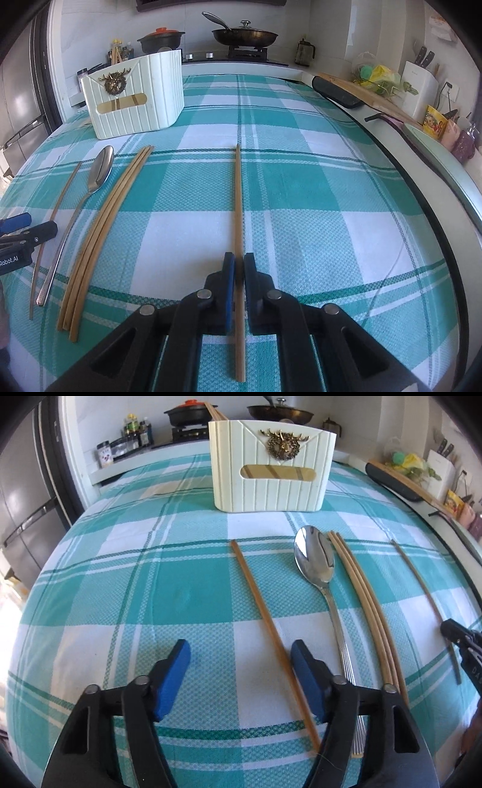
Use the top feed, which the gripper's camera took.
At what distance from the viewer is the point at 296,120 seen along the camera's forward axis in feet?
0.959

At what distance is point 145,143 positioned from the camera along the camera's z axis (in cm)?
23.0

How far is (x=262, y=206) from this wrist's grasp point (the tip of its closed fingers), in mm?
55

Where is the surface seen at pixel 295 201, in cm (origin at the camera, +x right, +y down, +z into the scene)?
(5.5, -0.7, 16.7)

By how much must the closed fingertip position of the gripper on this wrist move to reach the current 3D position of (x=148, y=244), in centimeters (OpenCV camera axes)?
(-7.1, -0.8, 0.3)

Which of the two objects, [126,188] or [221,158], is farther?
[221,158]

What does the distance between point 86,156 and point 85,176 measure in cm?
6.3

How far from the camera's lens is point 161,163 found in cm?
19.7

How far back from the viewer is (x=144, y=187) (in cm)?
17.3

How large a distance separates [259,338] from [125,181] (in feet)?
0.622

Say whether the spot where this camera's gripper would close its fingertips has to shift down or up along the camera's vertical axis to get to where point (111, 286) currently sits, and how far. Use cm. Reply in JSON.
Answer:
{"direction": "down", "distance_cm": 2.2}

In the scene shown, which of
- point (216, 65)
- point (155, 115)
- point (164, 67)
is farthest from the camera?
point (216, 65)

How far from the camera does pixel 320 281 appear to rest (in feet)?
0.387

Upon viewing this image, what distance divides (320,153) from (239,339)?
234 millimetres

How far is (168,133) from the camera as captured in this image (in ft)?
0.813

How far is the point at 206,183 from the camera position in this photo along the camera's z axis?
0.584 feet

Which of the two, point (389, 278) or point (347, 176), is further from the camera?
point (347, 176)

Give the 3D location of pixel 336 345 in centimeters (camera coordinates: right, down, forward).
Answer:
(3.4, 4.7, 4.4)

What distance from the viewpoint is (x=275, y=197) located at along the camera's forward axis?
6.65 inches

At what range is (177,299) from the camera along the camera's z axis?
0.353ft

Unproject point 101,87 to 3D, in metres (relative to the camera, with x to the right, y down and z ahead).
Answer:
(-0.203, -0.181, 0.174)

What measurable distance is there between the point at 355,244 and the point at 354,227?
0.018m

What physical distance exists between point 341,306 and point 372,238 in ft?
0.251

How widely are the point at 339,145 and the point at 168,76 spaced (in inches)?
10.98

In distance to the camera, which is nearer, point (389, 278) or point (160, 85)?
point (389, 278)

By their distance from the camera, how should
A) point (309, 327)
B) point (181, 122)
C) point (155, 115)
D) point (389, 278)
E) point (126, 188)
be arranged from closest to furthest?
point (309, 327), point (389, 278), point (126, 188), point (155, 115), point (181, 122)

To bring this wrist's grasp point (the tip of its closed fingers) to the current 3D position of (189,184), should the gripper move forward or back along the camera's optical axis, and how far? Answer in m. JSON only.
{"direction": "forward", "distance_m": 0.047}
